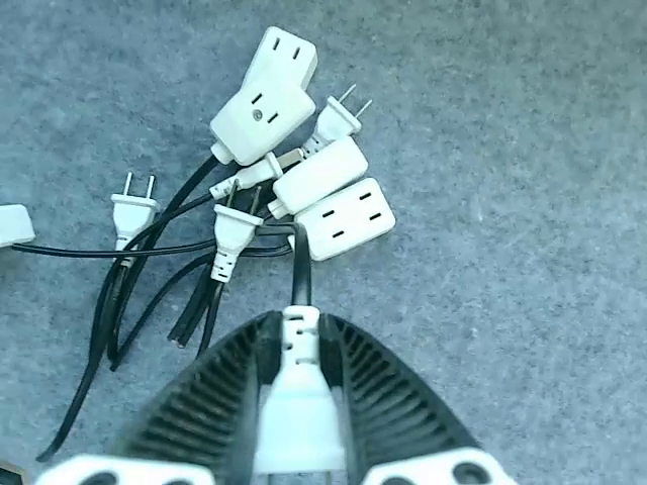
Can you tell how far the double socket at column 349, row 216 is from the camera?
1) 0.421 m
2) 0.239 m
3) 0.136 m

2) 0.239 m

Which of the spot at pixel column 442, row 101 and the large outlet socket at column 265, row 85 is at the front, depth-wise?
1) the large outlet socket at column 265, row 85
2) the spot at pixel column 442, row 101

1) the large outlet socket at column 265, row 85

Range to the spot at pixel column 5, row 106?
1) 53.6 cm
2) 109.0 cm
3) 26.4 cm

3) 26.4 cm

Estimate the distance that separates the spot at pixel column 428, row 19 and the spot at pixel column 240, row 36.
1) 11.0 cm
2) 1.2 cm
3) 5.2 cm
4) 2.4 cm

1) 11.0 cm

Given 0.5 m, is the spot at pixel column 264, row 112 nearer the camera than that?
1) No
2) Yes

2) Yes

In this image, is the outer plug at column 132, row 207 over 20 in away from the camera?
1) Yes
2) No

2) No

